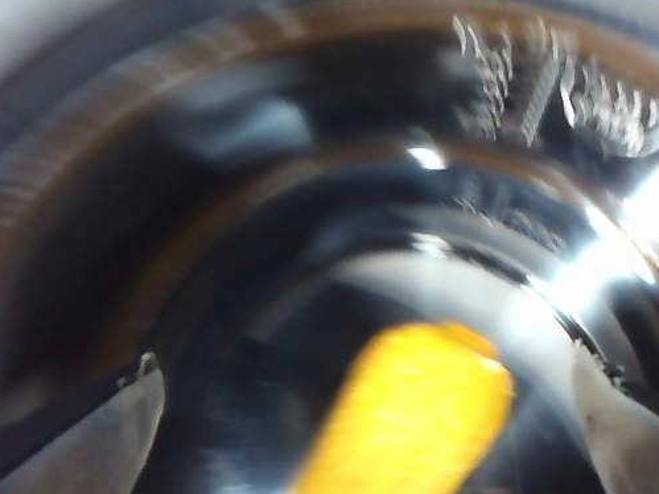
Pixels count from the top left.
Lateral offset, tool tip to the corn at (403, 443) in millimeters? No need to be exact. Just the number. Positive means right. Answer: 8
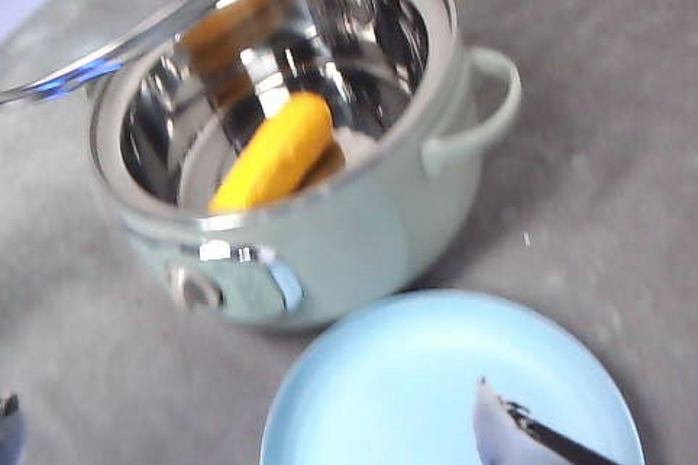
Lateral offset, tool tip to the plate at (439, 448) in millimeters? No need to be exact. Just the number. Use signs: + is right. Answer: 106
